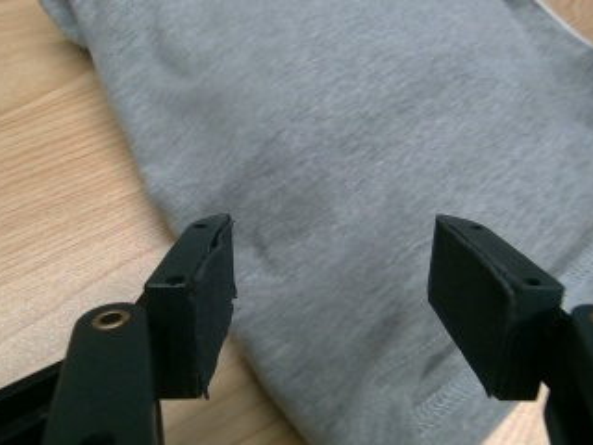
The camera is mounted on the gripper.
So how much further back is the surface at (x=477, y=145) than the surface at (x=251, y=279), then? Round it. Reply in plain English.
Measured from the camera, the surface at (x=477, y=145) sits behind the surface at (x=251, y=279) by 1 inch.
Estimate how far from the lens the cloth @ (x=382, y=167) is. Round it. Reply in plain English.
The range from the camera to the cloth @ (x=382, y=167) is 6 inches.
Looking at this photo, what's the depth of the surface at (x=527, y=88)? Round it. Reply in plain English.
The distance between the lens and the surface at (x=527, y=88) is 7 inches.
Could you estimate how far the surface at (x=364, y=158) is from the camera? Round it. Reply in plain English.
The distance between the lens and the surface at (x=364, y=158) is 6 inches.
